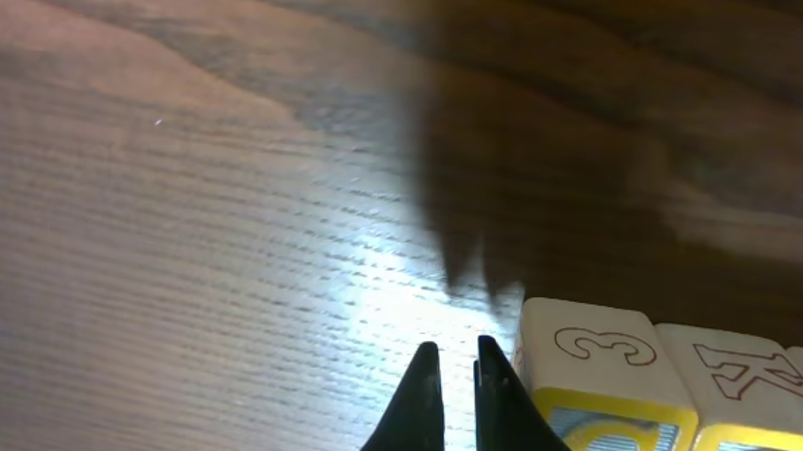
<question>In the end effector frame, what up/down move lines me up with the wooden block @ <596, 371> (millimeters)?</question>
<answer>Up 9 millimetres.</answer>
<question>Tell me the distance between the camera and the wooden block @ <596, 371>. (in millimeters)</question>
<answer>About 84 millimetres.</answer>
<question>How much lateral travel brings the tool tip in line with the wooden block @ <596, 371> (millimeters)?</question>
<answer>Right 28 millimetres.</answer>
